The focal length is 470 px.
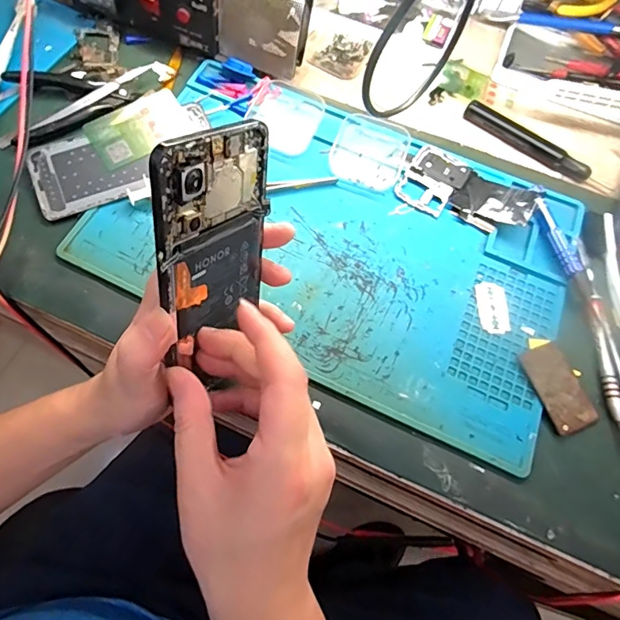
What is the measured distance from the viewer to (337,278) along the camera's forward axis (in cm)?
38.1

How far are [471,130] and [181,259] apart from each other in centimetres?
35.3

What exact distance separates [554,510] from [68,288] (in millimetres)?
378

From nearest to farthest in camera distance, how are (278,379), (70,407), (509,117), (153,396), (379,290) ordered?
(278,379)
(153,396)
(70,407)
(379,290)
(509,117)

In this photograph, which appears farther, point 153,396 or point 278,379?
point 153,396

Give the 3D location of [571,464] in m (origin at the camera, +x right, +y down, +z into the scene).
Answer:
(0.178, 0.105, 0.352)

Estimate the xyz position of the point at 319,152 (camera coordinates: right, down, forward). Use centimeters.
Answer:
(0.8, -14.4, 42.5)

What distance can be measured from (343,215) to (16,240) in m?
0.269

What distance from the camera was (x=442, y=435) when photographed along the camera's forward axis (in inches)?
13.59

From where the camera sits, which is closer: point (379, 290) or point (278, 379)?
point (278, 379)

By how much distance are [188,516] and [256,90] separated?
1.221 feet

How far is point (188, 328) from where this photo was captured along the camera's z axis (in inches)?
10.02

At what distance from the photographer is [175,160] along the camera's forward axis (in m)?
0.196

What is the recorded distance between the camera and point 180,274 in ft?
0.751

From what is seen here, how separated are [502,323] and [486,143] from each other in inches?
7.19

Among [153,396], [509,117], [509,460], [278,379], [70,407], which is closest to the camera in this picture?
[278,379]

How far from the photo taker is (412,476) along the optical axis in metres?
0.335

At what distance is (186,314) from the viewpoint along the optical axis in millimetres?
246

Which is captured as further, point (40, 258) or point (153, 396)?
point (40, 258)

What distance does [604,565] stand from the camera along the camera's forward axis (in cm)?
32.9

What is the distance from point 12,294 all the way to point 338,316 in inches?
9.87

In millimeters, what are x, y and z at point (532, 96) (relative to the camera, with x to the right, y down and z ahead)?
(225, -219, 491)

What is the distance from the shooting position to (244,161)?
0.772 feet
